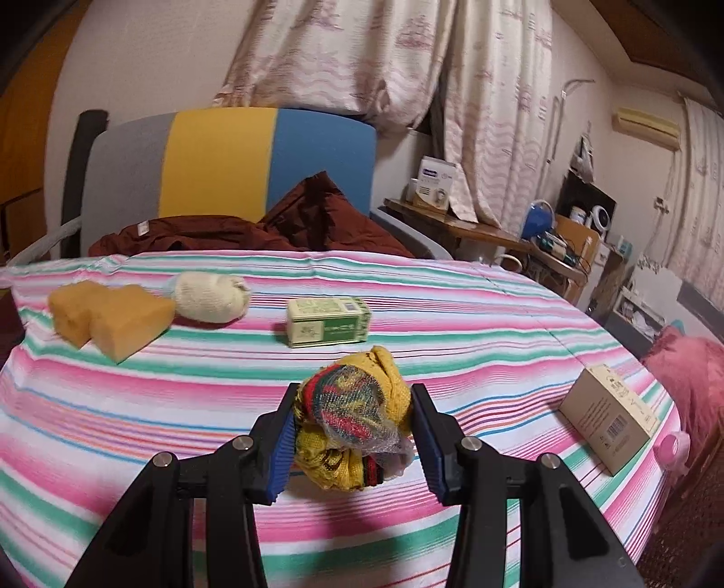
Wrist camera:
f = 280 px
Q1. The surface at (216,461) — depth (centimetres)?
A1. 6.4 cm from the camera.

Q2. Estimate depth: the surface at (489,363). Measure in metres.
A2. 0.248 m.

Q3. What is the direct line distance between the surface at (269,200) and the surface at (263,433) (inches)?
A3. Best guess: 34.9 in.

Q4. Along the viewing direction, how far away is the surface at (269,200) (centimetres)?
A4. I'd say 82.1 cm.

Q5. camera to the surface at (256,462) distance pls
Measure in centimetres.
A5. That's 6.9 cm.

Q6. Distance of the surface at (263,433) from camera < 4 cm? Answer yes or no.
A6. no

